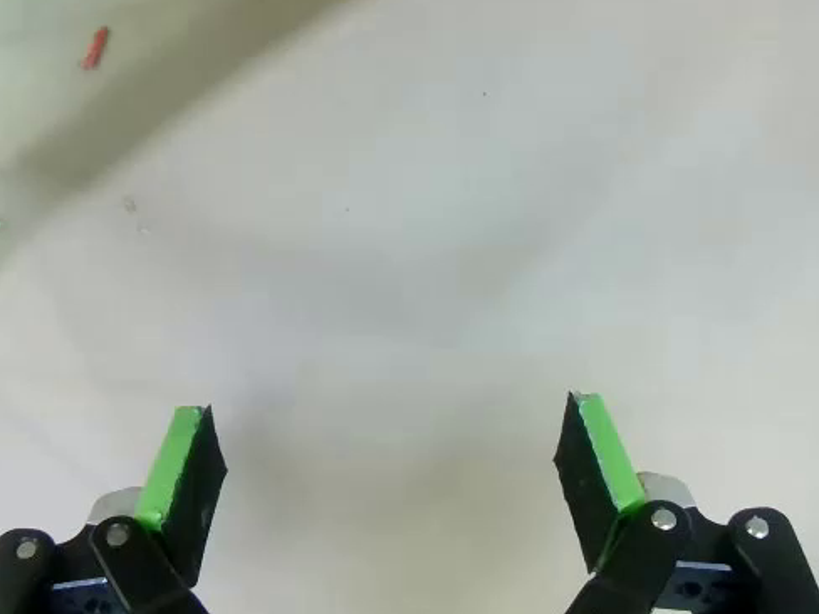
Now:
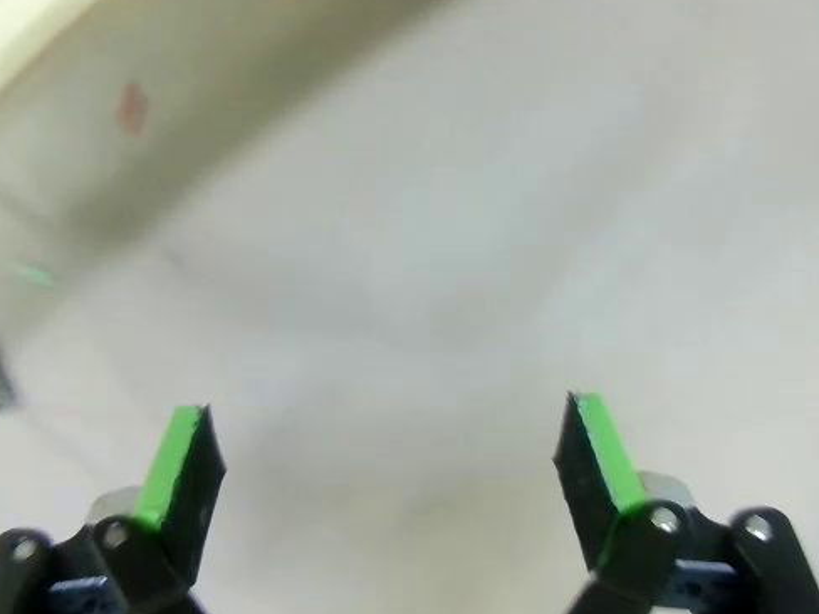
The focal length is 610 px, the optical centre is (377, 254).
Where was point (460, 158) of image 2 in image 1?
[452, 113]
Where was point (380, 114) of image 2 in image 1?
[366, 62]
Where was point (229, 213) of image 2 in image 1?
[195, 164]
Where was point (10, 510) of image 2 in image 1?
out of view
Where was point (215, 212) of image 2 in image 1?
[181, 161]
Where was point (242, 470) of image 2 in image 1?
hidden
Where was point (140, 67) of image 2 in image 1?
[108, 5]
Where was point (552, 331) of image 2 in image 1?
[545, 306]
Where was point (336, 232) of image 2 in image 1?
[312, 188]
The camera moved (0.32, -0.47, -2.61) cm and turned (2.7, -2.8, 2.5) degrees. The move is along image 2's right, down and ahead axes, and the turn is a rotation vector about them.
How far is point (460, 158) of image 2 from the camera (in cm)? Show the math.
Match in image 1: (452, 113)
Lens distortion: small
Corrected for the turn = (452, 113) rotated by (-2.7, 2.8, -2.5) degrees = (476, 138)
Shift in y = 138 - 158 = -20 px
Pixels from centre = 138 - 254 = -116 px
Depth = (focal length * move down - pixels from centre * move ahead) / shift = (610 * (-0.47) - (-116) * (-2.61)) / (-20) = (-286.7 - 302.76) / (-20) = -589.46 / (-20) = 29.5 cm
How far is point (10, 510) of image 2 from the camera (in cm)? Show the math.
Match in image 1: out of view, so can't triangulate
Estimated depth ~ 30.6 cm
